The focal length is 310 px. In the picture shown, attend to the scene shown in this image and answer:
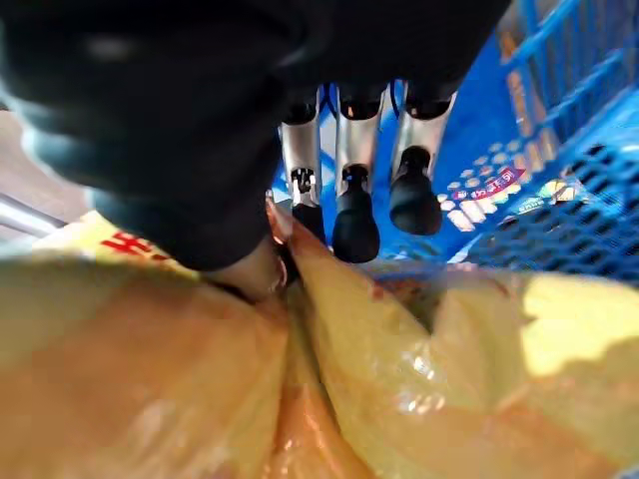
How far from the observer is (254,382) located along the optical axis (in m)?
0.080

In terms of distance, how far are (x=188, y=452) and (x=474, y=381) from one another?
0.068m

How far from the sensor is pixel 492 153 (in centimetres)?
25.2

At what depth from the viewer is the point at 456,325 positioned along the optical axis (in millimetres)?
83

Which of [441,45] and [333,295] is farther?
[333,295]

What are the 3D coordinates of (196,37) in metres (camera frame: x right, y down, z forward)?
(-0.015, -0.030, 0.043)

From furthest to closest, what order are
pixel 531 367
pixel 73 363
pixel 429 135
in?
pixel 429 135
pixel 531 367
pixel 73 363

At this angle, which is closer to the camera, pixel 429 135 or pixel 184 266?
pixel 184 266

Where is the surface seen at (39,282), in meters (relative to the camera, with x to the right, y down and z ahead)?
(-0.051, 0.005, 0.061)

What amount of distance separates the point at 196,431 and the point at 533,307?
89 millimetres

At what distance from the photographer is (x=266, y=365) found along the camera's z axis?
3.28 inches

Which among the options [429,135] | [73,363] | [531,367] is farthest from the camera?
[429,135]

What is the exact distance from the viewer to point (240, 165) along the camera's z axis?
0.200 feet

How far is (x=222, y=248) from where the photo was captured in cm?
7.5

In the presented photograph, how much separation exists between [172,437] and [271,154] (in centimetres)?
6.2

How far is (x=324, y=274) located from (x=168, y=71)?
61 mm

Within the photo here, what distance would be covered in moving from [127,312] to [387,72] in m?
0.075

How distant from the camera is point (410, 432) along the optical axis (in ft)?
0.257

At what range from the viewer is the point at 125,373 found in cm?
6.1

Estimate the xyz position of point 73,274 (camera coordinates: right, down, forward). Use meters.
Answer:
(-0.047, 0.004, 0.065)

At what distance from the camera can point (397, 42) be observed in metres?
0.061
